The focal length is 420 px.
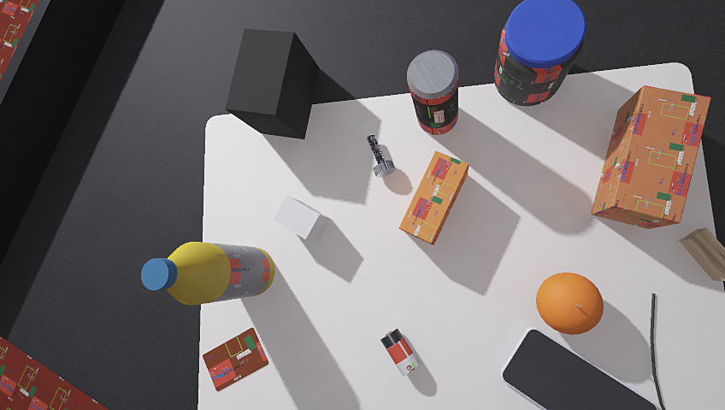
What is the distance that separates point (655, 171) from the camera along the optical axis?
0.428m

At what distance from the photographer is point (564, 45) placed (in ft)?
1.385

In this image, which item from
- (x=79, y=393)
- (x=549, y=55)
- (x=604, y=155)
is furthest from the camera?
(x=79, y=393)

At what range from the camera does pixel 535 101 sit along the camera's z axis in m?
0.516

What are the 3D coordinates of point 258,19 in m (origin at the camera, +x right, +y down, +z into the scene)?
(-0.159, -0.285, 0.643)

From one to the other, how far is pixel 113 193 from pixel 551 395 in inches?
26.48

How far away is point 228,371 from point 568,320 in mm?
434

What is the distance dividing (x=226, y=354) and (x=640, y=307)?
52.2cm

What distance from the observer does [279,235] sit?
0.586 metres

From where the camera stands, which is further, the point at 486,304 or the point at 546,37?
the point at 486,304

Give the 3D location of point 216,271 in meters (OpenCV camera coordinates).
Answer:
(-0.154, 0.070, 0.445)

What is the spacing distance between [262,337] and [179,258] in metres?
0.200

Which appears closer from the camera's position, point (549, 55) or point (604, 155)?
point (549, 55)

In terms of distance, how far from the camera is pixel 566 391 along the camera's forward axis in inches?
18.74

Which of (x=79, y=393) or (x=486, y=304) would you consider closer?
(x=486, y=304)

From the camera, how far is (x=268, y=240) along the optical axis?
589 mm

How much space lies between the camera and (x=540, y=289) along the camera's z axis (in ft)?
1.540

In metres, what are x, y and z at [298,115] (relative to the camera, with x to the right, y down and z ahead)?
(-0.086, -0.120, 0.565)

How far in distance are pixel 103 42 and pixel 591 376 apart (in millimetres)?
860

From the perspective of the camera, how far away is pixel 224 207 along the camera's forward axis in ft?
2.005

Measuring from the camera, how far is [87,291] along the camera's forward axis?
0.642m

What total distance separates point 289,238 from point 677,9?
56.9 centimetres

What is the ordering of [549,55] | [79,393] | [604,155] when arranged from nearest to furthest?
[549,55] < [604,155] < [79,393]
